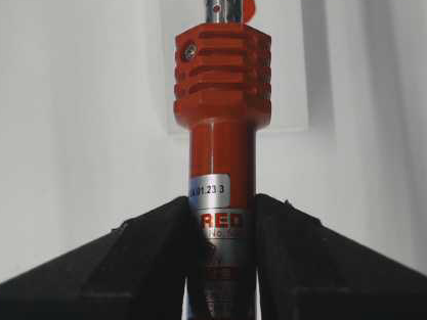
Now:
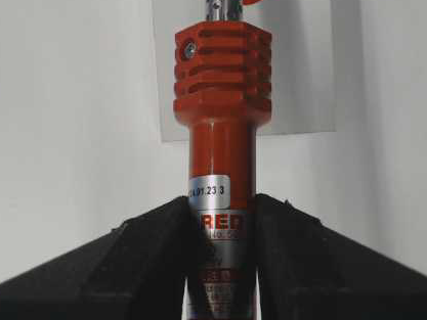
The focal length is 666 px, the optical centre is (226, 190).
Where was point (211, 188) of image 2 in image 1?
moved
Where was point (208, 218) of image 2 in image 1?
moved
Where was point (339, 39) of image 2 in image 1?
[319, 61]
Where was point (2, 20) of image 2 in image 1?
[44, 44]
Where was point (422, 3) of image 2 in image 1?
[386, 33]
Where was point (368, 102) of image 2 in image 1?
[343, 112]
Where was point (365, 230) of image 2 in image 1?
[342, 218]
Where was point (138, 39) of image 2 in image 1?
[155, 59]
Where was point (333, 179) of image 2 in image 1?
[315, 175]
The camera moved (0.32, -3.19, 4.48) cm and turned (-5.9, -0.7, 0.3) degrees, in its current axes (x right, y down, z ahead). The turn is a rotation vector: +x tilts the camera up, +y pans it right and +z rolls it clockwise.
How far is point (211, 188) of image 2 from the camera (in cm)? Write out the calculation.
In image 1: it moved, so can't triangulate
Estimated depth ~ 15.5 cm
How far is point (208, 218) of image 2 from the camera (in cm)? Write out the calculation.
In image 1: it moved, so can't triangulate
Estimated depth ~ 15.4 cm
